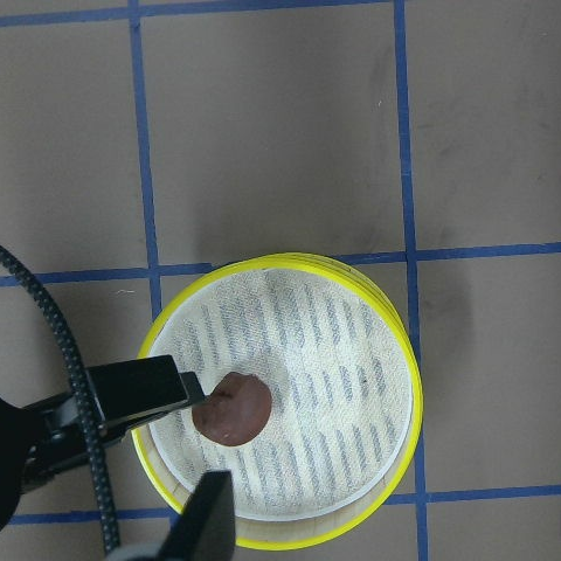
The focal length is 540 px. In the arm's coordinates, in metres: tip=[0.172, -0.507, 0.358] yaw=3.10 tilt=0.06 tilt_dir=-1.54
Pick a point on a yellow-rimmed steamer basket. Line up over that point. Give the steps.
Yellow-rimmed steamer basket: pixel (298, 320)
Where the gripper would land: (372, 343)
Offset right in the image: about -0.059 m
Offset up in the image: about 0.019 m
Image right, in the arm's axes = (cos(yaw), sin(yaw)) = (cos(3.10), sin(3.10)) = (-0.999, 0.042)
Image up, in the arm's axes = (-sin(yaw), cos(yaw)) = (-0.042, -0.999)
Move = offset right * image right + offset up * image up = -0.059 * (-0.999, 0.042) + 0.019 * (-0.042, -0.999) = (0.058, -0.021) m
Goal = tip + move = (0.172, -0.507) + (0.058, -0.021) = (0.230, -0.528) m
Length of the move = sqrt(0.058^2 + (-0.021)^2) = 0.062 m
Lined up before moving (within 0.02 m)? 0.062 >= 0.02, so no
